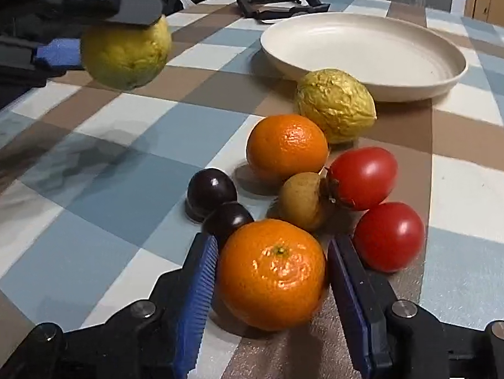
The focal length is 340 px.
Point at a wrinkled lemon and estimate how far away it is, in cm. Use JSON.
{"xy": [335, 105], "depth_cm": 19.7}
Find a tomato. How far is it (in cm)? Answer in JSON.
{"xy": [389, 237], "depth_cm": 13.4}
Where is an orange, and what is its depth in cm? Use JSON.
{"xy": [273, 274], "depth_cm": 11.1}
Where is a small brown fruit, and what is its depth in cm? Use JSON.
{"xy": [303, 201], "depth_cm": 15.6}
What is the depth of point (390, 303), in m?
0.082
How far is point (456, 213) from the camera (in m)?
0.173
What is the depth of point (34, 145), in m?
0.238
